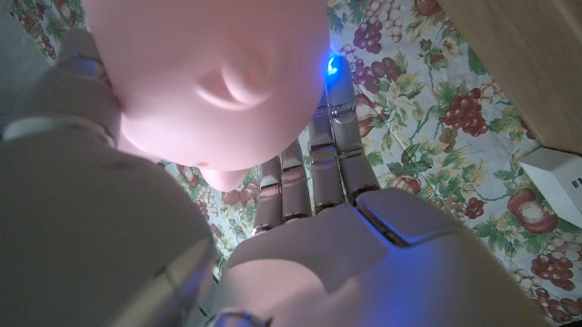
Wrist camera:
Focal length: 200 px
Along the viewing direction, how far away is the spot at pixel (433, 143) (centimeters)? about 44.3 cm
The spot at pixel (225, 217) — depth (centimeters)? about 60.1 cm
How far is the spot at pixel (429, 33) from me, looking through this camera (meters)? about 0.404 m
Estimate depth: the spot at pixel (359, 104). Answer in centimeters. about 45.5 cm
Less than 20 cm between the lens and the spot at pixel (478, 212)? no
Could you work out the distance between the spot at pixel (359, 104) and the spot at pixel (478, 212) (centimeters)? about 34.9 cm
